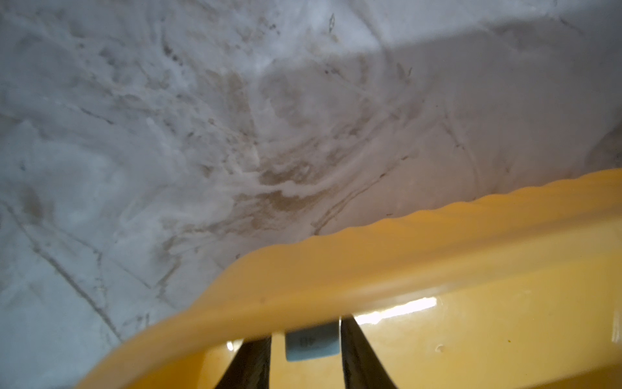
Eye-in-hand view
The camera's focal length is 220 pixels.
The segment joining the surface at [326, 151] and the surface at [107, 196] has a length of 9 cm.
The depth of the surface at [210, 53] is 9 cm.
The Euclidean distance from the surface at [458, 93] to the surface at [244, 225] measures 11 cm.
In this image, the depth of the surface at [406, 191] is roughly 10 cm.
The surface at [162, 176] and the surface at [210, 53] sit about 5 cm from each other.
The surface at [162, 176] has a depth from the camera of 9 cm.
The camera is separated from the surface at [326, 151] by 9 cm.
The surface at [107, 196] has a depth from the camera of 9 cm.
